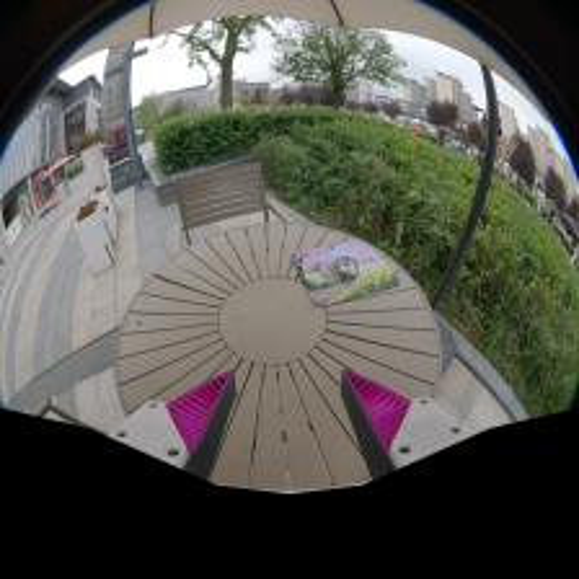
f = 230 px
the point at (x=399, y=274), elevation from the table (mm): 0
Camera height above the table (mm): 425
